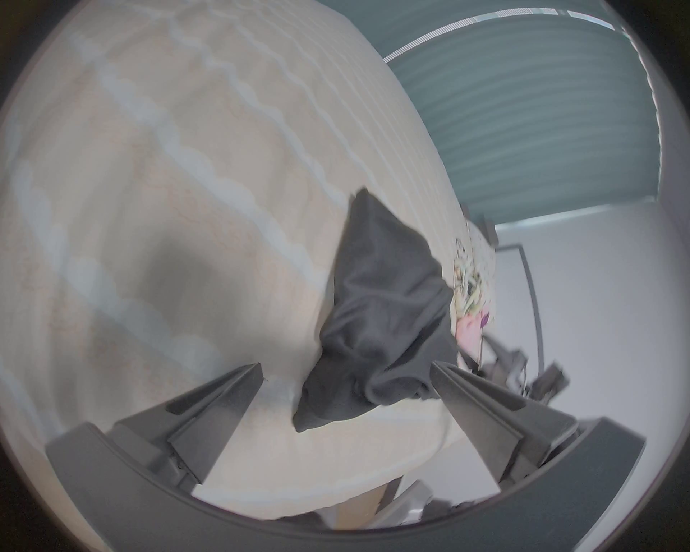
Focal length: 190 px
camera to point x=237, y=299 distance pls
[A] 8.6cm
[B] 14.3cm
[A]
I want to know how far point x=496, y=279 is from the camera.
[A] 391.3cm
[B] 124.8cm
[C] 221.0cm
[B]
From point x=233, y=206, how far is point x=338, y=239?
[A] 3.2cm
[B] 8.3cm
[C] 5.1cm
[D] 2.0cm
[B]
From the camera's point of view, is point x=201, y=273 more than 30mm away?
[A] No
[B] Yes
[B]
